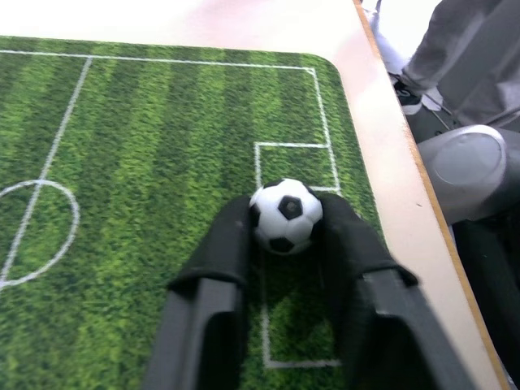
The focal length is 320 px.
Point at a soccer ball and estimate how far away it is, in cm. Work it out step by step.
Position in the image: (286, 209)
Opposite edges: (281, 180), (293, 253)
Span in pixels = √((293 − 281)² + (253 − 180)²) = 74 px
Real span ≈ 2.1 cm
Distance = focal length × real span / span in pixels = 320 × 2.1 / 74 = 9.1 cm
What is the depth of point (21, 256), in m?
0.098
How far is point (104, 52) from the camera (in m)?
0.155
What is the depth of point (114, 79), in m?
0.145
